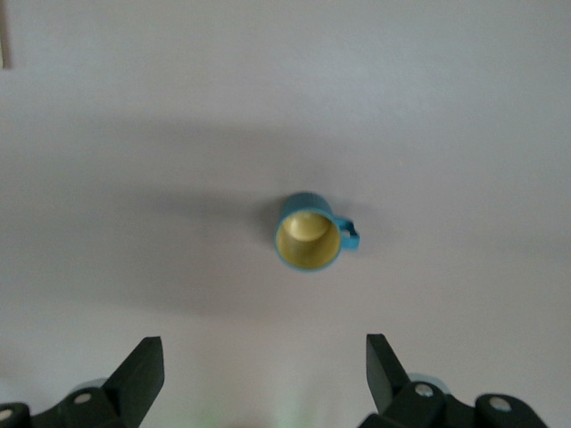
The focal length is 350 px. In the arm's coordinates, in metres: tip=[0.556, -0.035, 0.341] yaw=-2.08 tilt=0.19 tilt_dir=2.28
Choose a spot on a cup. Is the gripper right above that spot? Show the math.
Cup: pixel (310, 238)
Where the gripper would land: (293, 188)
Error right in the picture ≈ 0.025 m
Error up in the picture ≈ -0.073 m
Picture right, in the arm's axes = (cos(yaw), sin(yaw)) = (cos(-2.08), sin(-2.08)) = (-0.487, -0.873)
Picture up, in the arm's axes = (-sin(yaw), cos(yaw)) = (0.873, -0.487)
Move = error right · picture right + error up · picture up = 0.025 · (-0.487, -0.873) + (-0.073) · (0.873, -0.487) = (-0.076, 0.014) m
New position = tip + move = (0.556, -0.035) + (-0.076, 0.014) = (0.480, -0.021) m
Distance to move = √((-0.076)² + 0.014²) = 0.077 m
Lined up (within 0.02 m)? 0.077 ≥ 0.02, so no
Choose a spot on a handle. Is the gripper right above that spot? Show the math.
Handle: pixel (350, 236)
Where the gripper would land: (293, 188)
Error right in the picture ≈ 0.078 m
Error up in the picture ≈ -0.057 m
Picture right, in the arm's axes = (cos(yaw), sin(yaw)) = (cos(-2.08), sin(-2.08)) = (-0.487, -0.873)
Picture up, in the arm's axes = (-sin(yaw), cos(yaw)) = (0.873, -0.487)
Move = error right · picture right + error up · picture up = 0.078 · (-0.487, -0.873) + (-0.057) · (0.873, -0.487) = (-0.088, -0.040) m
New position = tip + move = (0.556, -0.035) + (-0.088, -0.040) = (0.468, -0.075) m
Distance to move = √((-0.088)² + (-0.040)²) = 0.097 m
Lined up (within 0.02 m)? 0.097 ≥ 0.02, so no
